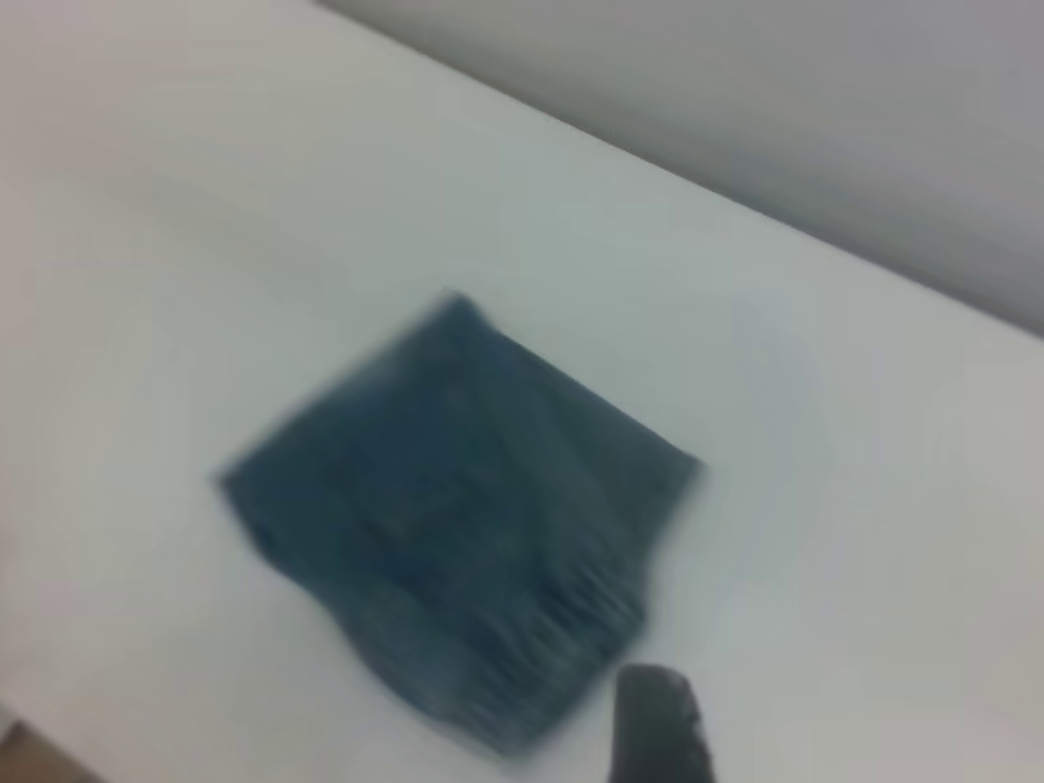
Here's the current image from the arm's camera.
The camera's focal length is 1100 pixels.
How much is the width of the pants?
Answer: About 25.7cm
